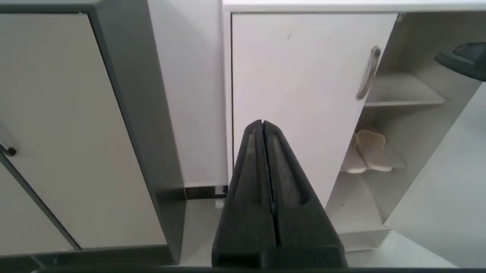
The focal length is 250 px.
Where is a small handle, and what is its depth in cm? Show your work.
Position in the image: (372, 67)
Opposite edges: (361, 99), (378, 47)
Size in the image = √((378 - 361)² + (99 - 47)²) = 55 px
Physical size ≈ 7.8 cm
Depth = focal length × physical size / size in the image = 250 × 7.8 / 55 = 35.5 cm
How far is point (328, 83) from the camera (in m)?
0.370
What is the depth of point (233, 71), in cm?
34.4
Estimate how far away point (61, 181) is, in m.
0.460
